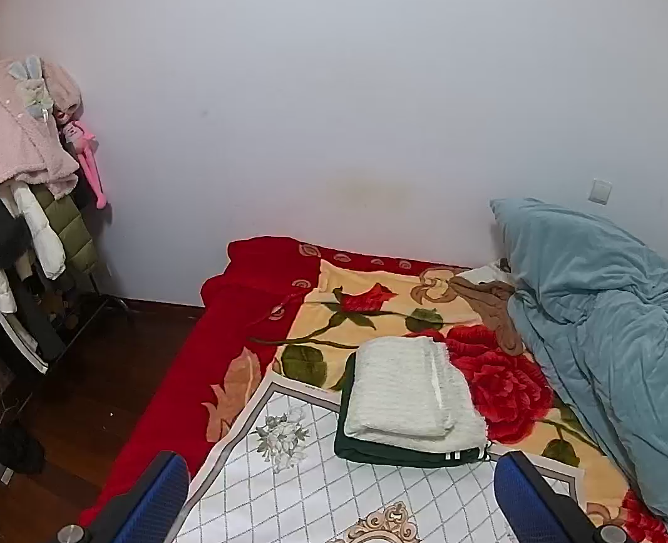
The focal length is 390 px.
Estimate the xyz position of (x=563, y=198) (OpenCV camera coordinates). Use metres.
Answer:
(0.771, -0.283, 1.130)

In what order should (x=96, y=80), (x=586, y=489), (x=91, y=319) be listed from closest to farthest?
(x=586, y=489)
(x=96, y=80)
(x=91, y=319)

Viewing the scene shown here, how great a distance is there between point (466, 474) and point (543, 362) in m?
0.414

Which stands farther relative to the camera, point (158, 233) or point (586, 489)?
point (158, 233)

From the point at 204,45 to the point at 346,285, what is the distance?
0.999m

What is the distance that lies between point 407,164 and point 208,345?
0.845 metres

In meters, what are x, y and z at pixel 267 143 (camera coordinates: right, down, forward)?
(-0.235, -0.462, 1.307)

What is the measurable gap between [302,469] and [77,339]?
162.4cm

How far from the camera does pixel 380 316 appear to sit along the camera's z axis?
3.778 feet

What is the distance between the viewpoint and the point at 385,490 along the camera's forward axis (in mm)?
693

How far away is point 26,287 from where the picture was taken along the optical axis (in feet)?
3.741

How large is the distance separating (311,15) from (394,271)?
92.6 centimetres

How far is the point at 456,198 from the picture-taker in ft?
4.102

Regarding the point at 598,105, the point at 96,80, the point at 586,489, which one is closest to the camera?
the point at 586,489

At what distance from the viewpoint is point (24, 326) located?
1140 mm

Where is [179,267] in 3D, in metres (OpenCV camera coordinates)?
(-0.726, -0.040, 1.720)

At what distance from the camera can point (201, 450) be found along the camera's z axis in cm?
76.5

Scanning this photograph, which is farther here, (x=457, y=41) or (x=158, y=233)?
(x=158, y=233)

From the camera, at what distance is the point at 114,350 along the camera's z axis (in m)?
1.649

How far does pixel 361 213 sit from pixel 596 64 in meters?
0.991

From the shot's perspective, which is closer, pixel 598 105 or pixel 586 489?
pixel 586 489

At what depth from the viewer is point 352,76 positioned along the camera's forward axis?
3.652 feet

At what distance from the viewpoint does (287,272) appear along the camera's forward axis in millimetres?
1322
